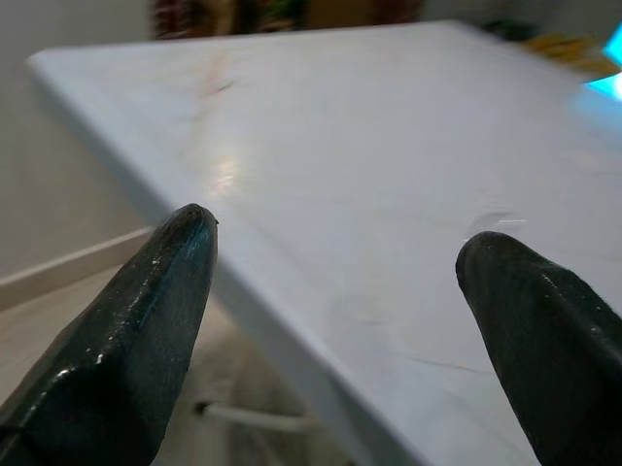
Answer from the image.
What is the true 3D distance from pixel column 33, row 194 to the tabletop located at column 321, row 146?
A) 76.7cm
B) 131.6cm
C) 225.9cm
Answer:
A)
Pixel column 384, row 418 is how far from the camera?
A) 3.5cm
B) 7.2cm
C) 1.7cm
D) 14.8cm
Answer:
D)
Determine the distance from pixel column 365, row 210 to pixel column 541, row 62.
A) 173.5cm
B) 372.0cm
C) 81.0cm
D) 797.4cm
Answer:
C)
Less than 10cm between the lens and the tabletop located at column 321, row 146?
A) No
B) Yes
Answer:
A)
Pixel column 365, row 210 closer than pixel column 7, row 358?
A) Yes
B) No
Answer:
A)
depth of pixel column 541, row 62
A) 40.5cm
B) 82.3cm
C) 9.8cm
D) 19.9cm
Answer:
B)
